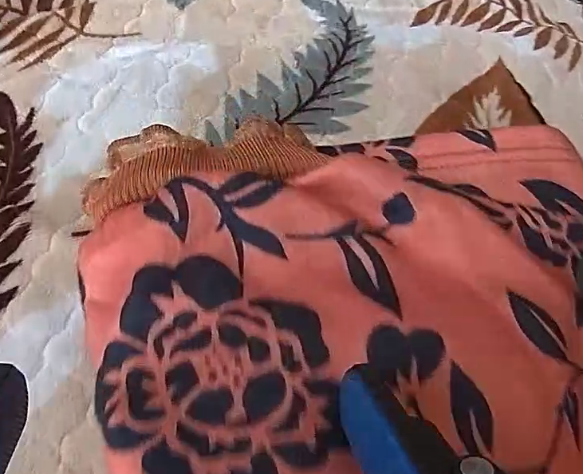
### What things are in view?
Folded floral fabric, a leaf-patterned quilted cover, and gripper tips.

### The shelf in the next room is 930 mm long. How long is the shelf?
The shelf is 930 mm long.

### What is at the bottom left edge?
It is a dark, rounded tip, likely part of the gripper.

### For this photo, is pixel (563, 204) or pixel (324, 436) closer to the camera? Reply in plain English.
Pixel (324, 436) is closer.

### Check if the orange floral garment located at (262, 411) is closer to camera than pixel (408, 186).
Yes

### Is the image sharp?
No, the image is somewhat soft and blurry.

